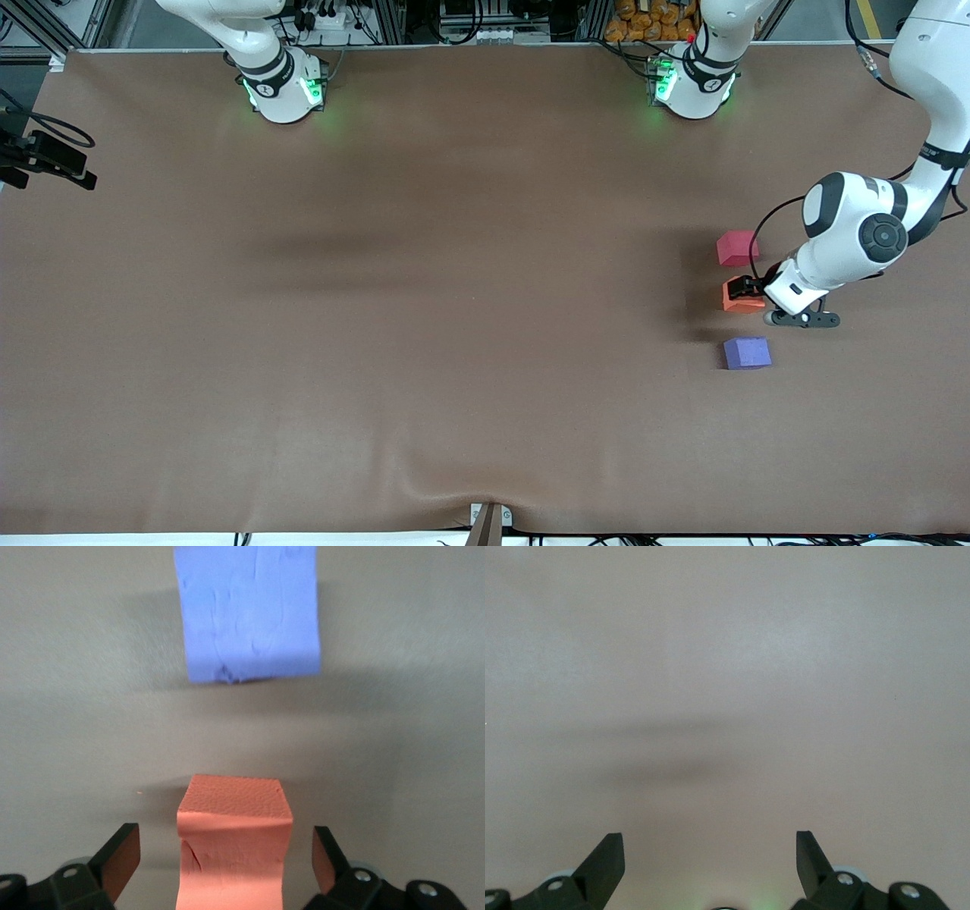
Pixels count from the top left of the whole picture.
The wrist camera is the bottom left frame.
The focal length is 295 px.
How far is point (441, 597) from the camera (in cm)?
18.5
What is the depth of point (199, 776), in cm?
20.2
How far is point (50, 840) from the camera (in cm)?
21.0
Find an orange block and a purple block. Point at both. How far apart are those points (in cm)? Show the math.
Orange block: pixel (235, 849), depth ≈ 14.9 cm
Purple block: pixel (246, 610), depth ≈ 12.9 cm
Gap across the image ≈ 11.3 cm
Depth gap = 14.9 - 12.9 = 2.0 cm
Total distance = sqrt(gap across the image^2 + depth gap^2) = sqrt(11.3^2 + 2.0^2) = 11.5 cm
